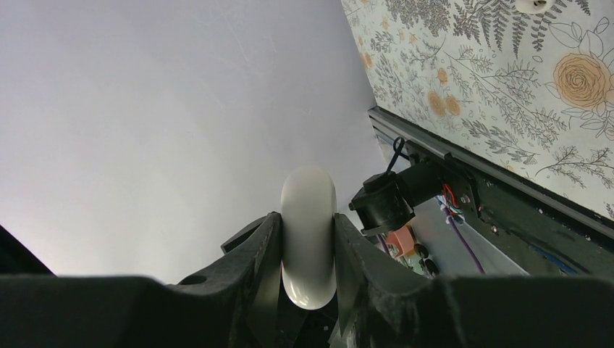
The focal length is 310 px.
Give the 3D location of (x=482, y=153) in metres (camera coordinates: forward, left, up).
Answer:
(0.375, -0.208, 0.029)

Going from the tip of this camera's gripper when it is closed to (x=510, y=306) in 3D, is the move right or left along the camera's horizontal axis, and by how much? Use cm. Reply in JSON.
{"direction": "right", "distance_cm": 2.1}

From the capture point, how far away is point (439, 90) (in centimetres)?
40.2

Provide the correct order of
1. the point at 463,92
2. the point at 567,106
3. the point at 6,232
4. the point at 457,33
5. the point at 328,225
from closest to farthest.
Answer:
1. the point at 328,225
2. the point at 567,106
3. the point at 457,33
4. the point at 463,92
5. the point at 6,232

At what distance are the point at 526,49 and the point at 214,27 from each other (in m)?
0.59

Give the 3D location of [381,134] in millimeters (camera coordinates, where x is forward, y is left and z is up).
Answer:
(757, -174, 104)

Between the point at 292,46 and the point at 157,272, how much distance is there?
0.69 metres

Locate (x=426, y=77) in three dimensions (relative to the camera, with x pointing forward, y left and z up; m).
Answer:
(0.417, -0.155, 0.134)

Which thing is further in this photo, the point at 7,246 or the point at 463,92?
the point at 7,246

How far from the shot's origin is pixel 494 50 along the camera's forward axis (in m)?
0.28

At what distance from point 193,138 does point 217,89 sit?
12.9 centimetres

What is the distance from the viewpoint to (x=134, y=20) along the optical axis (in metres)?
0.62

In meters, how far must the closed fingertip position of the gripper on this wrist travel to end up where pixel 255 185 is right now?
0.68

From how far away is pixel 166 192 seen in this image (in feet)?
2.54

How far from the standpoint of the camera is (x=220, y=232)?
2.778ft

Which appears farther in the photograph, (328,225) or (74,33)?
(74,33)

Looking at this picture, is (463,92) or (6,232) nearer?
(463,92)

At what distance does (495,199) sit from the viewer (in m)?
0.39

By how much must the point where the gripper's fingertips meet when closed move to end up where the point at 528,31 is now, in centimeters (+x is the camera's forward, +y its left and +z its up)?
(8.5, -16.6, 12.9)

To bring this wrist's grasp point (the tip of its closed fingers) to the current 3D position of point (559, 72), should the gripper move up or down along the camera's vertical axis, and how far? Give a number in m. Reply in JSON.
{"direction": "up", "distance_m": 0.095}

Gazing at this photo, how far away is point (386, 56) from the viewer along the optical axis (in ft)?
1.68

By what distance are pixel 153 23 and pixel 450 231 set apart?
72.5cm

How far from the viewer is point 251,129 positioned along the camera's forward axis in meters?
0.75

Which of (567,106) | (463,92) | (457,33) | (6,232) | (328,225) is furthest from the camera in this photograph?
(6,232)

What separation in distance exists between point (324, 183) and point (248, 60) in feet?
2.05

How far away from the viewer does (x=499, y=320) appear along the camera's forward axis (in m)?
0.03

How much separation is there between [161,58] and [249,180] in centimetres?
33.7
